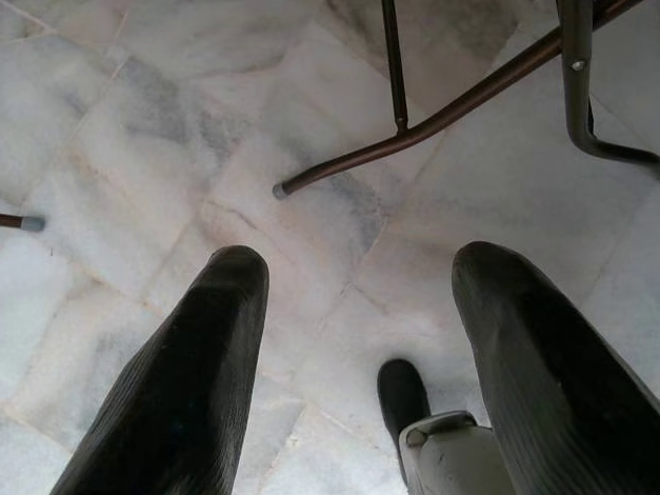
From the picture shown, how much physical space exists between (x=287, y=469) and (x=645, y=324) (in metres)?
0.593

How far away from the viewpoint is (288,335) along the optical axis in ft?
2.223

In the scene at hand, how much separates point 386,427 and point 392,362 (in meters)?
0.093

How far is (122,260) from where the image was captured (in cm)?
71.7

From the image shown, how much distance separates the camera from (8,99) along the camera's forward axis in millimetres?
788

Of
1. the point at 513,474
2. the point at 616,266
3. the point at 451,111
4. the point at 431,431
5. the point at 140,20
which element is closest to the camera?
the point at 513,474

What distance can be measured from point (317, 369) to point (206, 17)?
657 mm

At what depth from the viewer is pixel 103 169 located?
74.8 centimetres

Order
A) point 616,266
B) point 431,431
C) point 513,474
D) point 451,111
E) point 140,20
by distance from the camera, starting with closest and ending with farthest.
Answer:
point 513,474 → point 431,431 → point 451,111 → point 616,266 → point 140,20

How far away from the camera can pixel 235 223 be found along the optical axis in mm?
715

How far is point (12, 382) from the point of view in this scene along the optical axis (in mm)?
699

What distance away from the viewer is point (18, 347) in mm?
707

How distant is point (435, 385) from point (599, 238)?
35.2 cm

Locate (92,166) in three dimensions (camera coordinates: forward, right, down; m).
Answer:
(0.750, -0.414, -0.140)

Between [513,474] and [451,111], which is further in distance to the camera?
[451,111]

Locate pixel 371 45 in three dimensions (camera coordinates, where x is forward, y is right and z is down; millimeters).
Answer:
(753, 73, -355)

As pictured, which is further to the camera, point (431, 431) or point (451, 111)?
point (451, 111)

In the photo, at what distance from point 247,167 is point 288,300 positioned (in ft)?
0.773

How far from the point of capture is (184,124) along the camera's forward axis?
75.2cm

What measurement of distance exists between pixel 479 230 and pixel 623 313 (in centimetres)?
25.5

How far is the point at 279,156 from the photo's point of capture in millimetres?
730

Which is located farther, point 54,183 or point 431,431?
point 54,183

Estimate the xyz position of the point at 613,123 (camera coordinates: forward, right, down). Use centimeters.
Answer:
(70.1, 46.8, -20.5)
